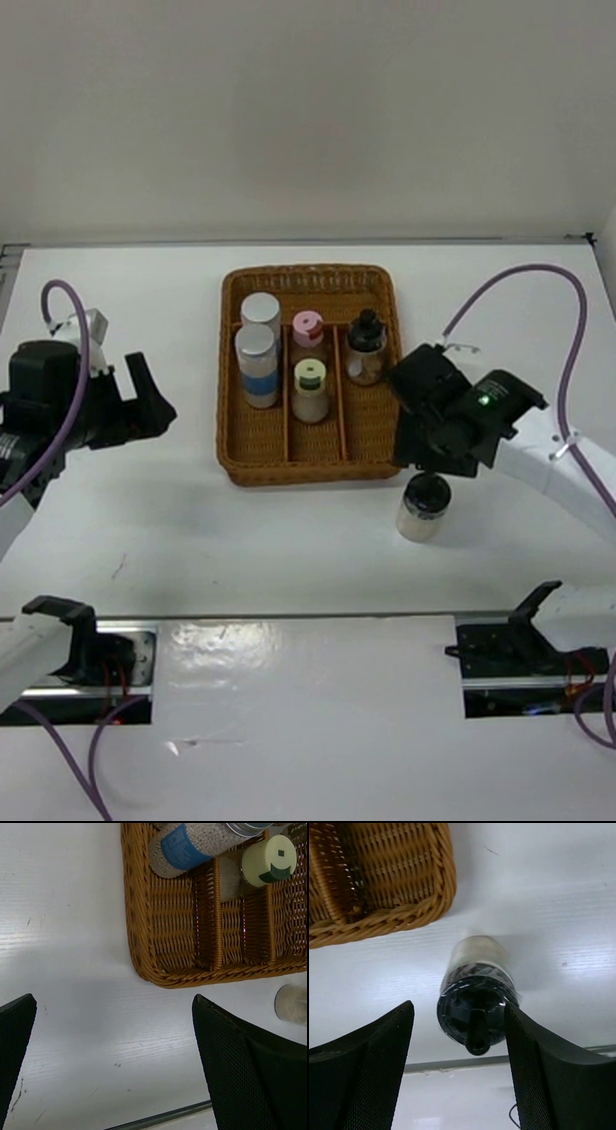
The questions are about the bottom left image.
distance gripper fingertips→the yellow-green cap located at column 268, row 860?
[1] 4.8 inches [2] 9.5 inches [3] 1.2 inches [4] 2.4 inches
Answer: [2] 9.5 inches
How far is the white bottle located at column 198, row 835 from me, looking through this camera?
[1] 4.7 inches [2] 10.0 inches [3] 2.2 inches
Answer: [2] 10.0 inches
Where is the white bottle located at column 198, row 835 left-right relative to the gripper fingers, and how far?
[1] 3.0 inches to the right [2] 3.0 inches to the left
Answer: [1] 3.0 inches to the right
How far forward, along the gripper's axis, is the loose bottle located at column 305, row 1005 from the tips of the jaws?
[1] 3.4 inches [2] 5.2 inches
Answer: [2] 5.2 inches
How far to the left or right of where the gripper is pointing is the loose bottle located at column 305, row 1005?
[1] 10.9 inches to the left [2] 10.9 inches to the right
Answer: [2] 10.9 inches to the right
